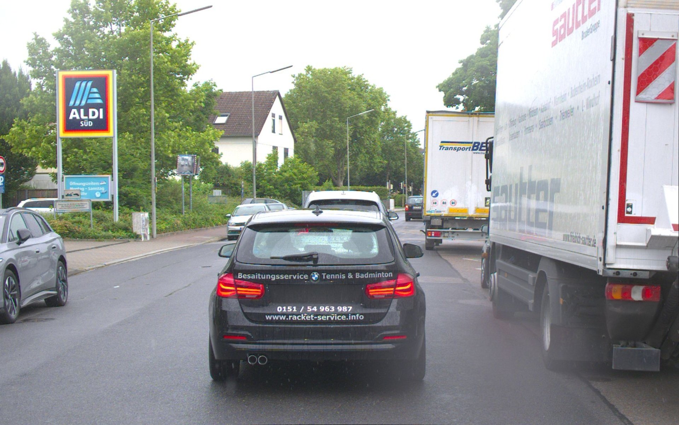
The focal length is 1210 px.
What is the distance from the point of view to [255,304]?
359 inches

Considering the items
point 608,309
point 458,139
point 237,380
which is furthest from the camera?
point 458,139

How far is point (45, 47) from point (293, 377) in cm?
4875

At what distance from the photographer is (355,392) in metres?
9.61

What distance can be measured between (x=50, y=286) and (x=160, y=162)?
37.2 metres

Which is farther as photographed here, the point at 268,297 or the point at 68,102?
the point at 68,102

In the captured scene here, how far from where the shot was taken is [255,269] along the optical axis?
9123 millimetres

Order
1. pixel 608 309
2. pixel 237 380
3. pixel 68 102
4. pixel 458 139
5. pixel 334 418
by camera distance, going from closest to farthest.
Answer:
pixel 334 418, pixel 237 380, pixel 608 309, pixel 458 139, pixel 68 102

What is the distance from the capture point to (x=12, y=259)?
607 inches

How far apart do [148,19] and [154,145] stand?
654cm

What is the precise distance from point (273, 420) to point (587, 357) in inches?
119

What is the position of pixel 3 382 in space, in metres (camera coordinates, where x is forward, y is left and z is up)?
(10.14, 2.79, -1.45)

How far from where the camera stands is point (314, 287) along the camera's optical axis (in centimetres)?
907

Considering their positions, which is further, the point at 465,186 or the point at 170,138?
the point at 170,138

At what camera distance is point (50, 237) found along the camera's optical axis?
1763 cm

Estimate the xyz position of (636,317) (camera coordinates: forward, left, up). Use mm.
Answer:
(8293, -2048, -745)

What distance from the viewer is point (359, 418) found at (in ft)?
28.3

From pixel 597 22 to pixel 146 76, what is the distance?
4679 centimetres

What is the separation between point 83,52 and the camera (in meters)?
56.0

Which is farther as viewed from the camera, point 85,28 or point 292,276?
point 85,28

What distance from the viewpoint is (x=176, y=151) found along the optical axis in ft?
180

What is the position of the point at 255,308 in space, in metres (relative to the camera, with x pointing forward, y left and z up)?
(9.10, 0.61, -0.75)

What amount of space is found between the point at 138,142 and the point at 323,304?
4589 cm
